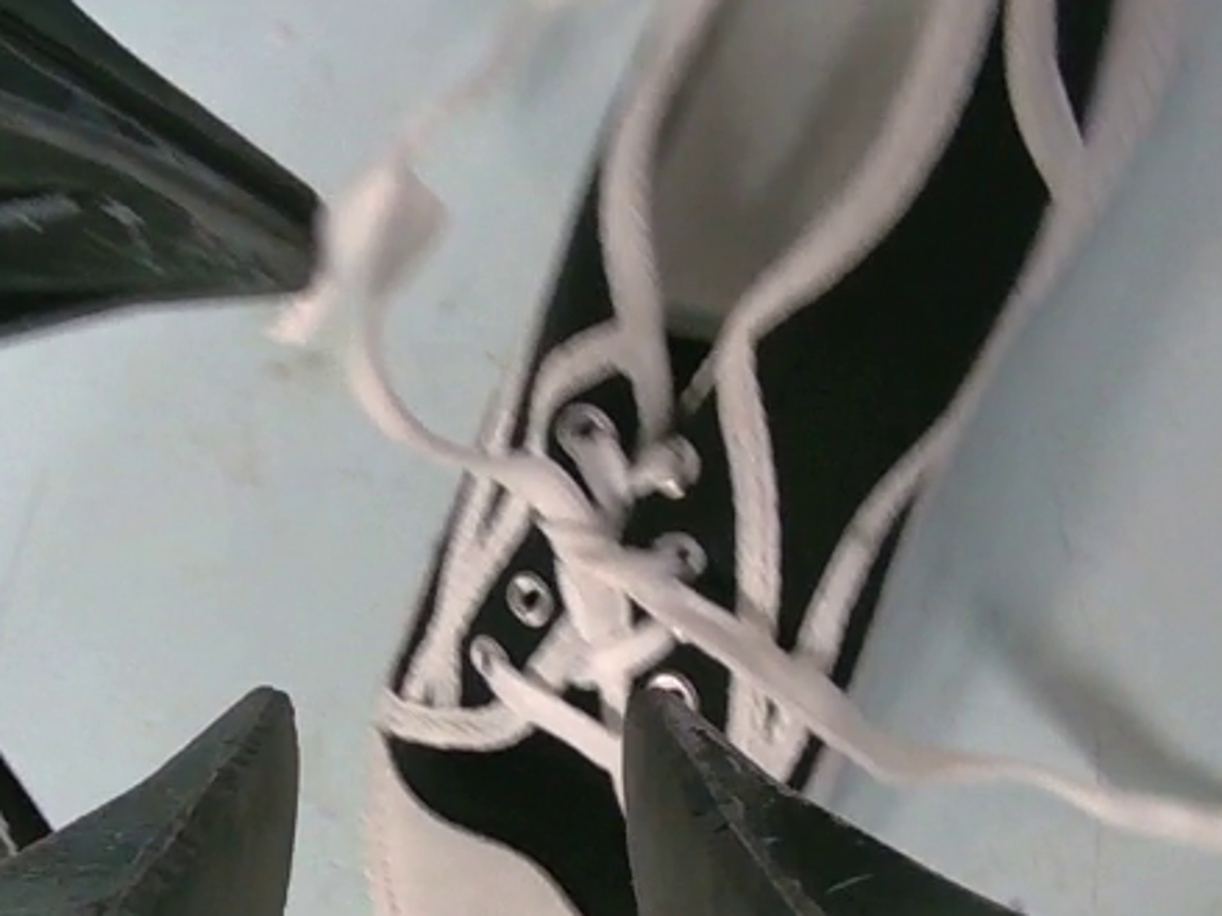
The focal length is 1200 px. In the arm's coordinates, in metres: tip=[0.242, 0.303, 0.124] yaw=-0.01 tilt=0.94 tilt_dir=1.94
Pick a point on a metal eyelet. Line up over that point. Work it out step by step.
Metal eyelet: pixel (527, 591)
Spot straight below the gripper: (629, 653)
Gap right in the image: about -0.022 m
Gap up in the image: about 0.010 m
Image right, in the arm's axes = (cos(yaw), sin(yaw)) = (cos(-0.01), sin(-0.01)) = (1.000, -0.010)
Image up, in the arm's axes = (-sin(yaw), cos(yaw)) = (0.010, 1.000)
Move = gap right * image right + gap up * image up = -0.022 * (1.000, -0.010) + 0.010 * (0.010, 1.000) = (-0.022, 0.010) m
Target = tip + move = (0.242, 0.303) + (-0.022, 0.010) = (0.220, 0.313) m
Length of the move = sqrt((-0.022)^2 + 0.010^2) = 0.024 m
Lined up before moving (within 0.02 m)? 0.024 >= 0.02, so no
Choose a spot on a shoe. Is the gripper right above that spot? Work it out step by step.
Shoe: pixel (872, 18)
Spot straight below the gripper: (629, 653)
Gap right in the image: about 0.041 m
Gap up in the image: about 0.097 m
Image right, in the arm's axes = (cos(yaw), sin(yaw)) = (cos(-0.01), sin(-0.01)) = (1.000, -0.010)
Image up, in the arm's axes = (-sin(yaw), cos(yaw)) = (0.010, 1.000)
Move = gap right * image right + gap up * image up = 0.041 * (1.000, -0.010) + 0.097 * (0.010, 1.000) = (0.042, 0.097) m
Target = tip + move = (0.242, 0.303) + (0.042, 0.097) = (0.284, 0.400) m
Length of the move = sqrt(0.042^2 + 0.097^2) = 0.106 m
Lined up (within 0.02 m)? 0.106 >= 0.02, so no
